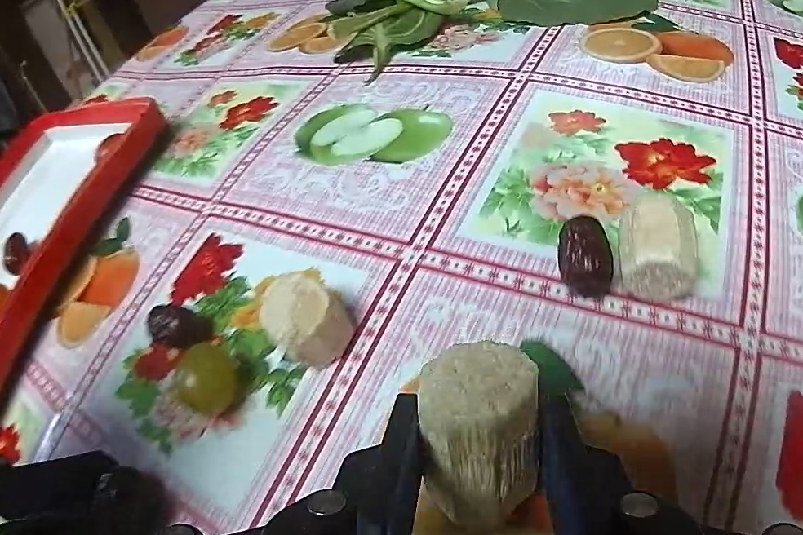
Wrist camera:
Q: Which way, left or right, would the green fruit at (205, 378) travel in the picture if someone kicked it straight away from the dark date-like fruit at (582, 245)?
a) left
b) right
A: a)
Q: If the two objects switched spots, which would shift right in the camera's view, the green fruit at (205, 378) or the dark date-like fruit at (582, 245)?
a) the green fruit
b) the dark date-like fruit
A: a)
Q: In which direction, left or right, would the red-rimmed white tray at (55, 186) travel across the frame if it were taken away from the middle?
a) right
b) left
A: b)
